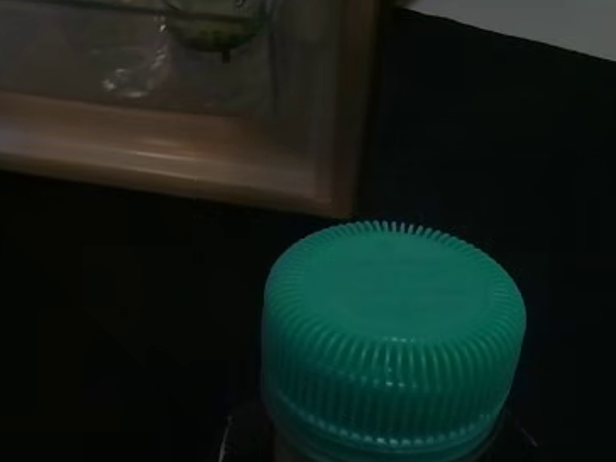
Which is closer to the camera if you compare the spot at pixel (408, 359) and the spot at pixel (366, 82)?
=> spot at pixel (408, 359)
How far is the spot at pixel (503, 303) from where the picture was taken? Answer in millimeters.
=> 72
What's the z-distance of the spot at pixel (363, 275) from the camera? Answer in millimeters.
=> 74
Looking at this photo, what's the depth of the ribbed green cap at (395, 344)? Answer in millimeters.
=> 65
